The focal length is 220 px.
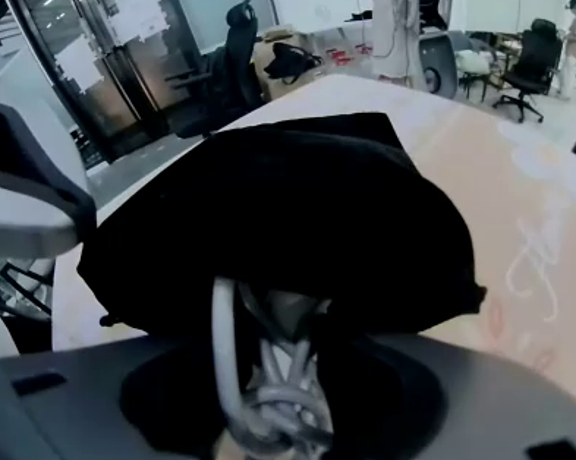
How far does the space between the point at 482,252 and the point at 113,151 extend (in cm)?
343.1

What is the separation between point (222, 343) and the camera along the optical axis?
0.237 feet

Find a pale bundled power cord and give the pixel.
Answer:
(223, 337)

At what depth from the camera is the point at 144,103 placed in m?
2.02

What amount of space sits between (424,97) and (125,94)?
9.455 ft

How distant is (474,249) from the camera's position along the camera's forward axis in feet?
0.53

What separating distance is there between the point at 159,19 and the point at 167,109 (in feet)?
3.27

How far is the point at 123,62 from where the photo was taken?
5.287 ft

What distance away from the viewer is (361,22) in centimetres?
131.3

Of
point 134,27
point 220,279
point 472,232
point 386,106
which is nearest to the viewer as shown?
point 220,279

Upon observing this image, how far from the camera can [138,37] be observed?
1482 mm

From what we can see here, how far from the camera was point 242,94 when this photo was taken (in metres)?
1.26

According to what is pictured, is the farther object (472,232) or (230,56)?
(230,56)

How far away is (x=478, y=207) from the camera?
182 mm

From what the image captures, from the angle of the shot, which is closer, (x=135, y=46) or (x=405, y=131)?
(x=405, y=131)

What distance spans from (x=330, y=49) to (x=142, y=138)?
7.837 feet

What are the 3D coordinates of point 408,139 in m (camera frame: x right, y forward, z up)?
(0.163, 0.262, 0.119)

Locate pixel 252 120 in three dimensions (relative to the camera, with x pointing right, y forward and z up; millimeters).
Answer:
(-68, 387, 207)
